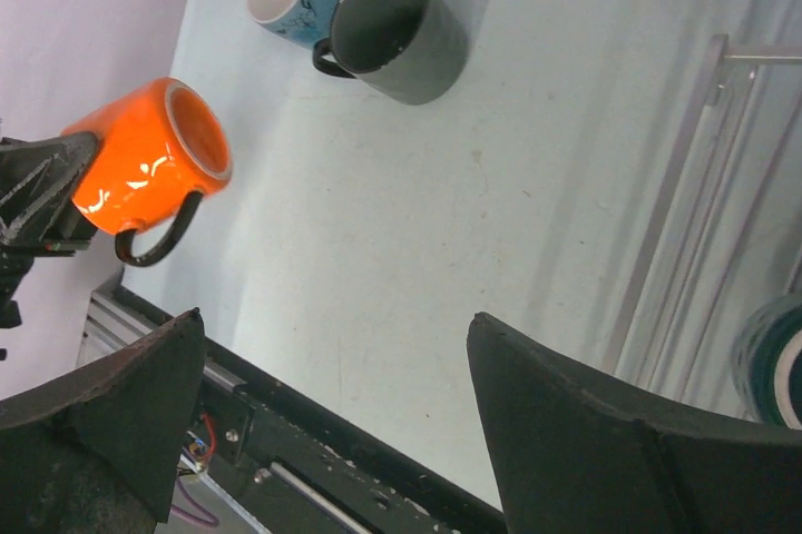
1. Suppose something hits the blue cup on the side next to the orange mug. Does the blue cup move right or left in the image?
right
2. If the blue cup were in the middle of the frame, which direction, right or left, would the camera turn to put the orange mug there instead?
left
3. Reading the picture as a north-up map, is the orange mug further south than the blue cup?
yes
